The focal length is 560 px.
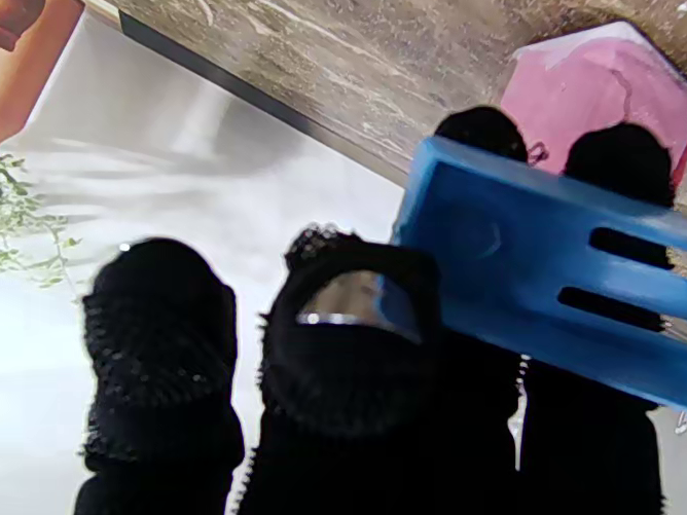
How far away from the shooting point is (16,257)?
1.848 ft

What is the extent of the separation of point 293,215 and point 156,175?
0.135 meters

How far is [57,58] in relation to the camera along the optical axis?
55.1 centimetres

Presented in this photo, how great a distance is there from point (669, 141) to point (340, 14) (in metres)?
0.163

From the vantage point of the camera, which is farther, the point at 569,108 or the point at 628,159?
the point at 569,108

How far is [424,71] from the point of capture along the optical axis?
0.281 meters

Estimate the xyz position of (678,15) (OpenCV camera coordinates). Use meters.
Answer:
(0.094, -0.068, 0.145)

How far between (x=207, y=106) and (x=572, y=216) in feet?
1.758

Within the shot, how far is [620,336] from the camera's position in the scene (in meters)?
0.100

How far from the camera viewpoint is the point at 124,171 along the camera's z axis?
0.573 m

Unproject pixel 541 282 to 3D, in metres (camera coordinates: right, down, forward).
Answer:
(0.037, 0.005, 0.101)

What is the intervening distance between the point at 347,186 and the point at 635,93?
0.468 meters

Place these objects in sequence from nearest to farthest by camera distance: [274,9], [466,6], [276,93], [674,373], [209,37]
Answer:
1. [674,373]
2. [466,6]
3. [274,9]
4. [209,37]
5. [276,93]

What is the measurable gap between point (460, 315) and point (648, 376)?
0.036 m

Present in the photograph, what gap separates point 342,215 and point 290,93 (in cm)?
18.1

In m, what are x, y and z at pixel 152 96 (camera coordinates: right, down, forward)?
(-0.177, -0.153, 0.571)

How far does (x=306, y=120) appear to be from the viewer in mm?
587

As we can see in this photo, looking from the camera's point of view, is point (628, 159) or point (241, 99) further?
point (241, 99)

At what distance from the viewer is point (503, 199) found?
0.099 m

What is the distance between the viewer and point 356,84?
36.1cm

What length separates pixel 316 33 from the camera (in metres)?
0.309

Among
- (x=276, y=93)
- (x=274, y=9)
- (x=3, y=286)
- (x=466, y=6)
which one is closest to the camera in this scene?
(x=466, y=6)

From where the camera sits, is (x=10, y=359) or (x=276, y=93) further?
(x=10, y=359)
